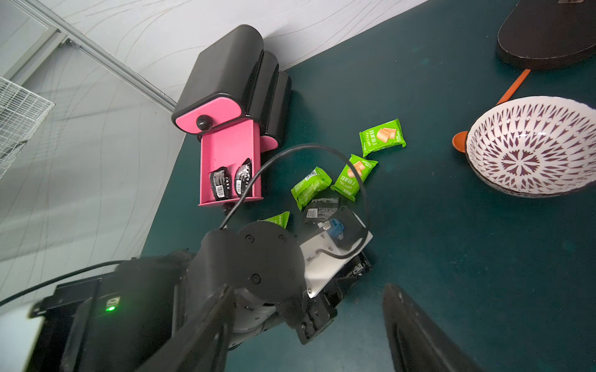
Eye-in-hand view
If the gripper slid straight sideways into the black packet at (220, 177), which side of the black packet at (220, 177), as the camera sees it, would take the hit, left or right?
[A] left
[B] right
[B]
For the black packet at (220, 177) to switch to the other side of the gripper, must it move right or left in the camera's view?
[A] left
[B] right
[B]
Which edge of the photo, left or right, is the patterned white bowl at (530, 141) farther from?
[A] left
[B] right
[A]
